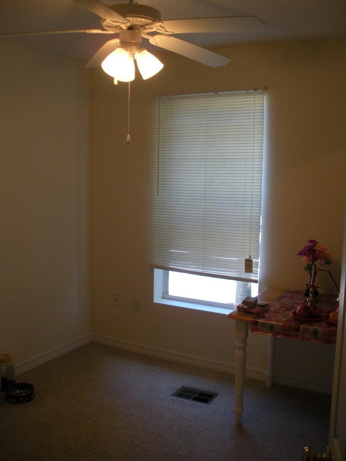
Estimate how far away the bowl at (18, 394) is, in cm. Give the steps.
Edges: (4, 393), (34, 393)
True span ≈ 20.6 cm
Span in the image = 34 − 4 = 30 px
Focal length ≈ 480 px
Distance from the camera = focal length × true span / span in the image = 480 × 20.6 / 30 = 329.6 cm
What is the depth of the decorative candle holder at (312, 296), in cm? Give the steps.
Edges: (310, 284), (310, 306)
True span ≈ 13.9 cm
Span in the image = 306 − 284 = 22 px
Distance from the camera = focal length × true span / span in the image = 480 × 13.9 / 22 = 303.3 cm
